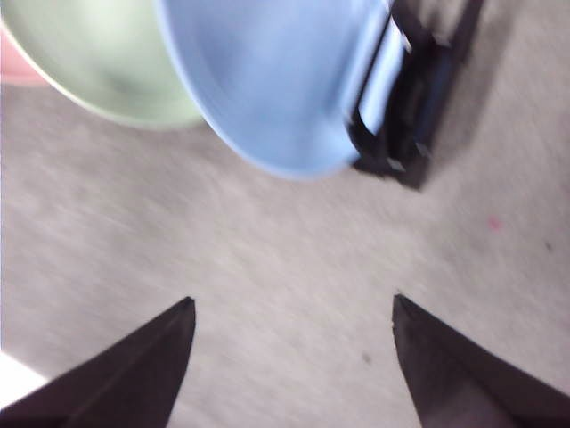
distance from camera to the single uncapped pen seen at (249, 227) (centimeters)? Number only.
single uncapped pen not visible
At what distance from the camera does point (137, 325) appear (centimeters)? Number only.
33.9
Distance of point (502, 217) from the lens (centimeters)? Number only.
29.2
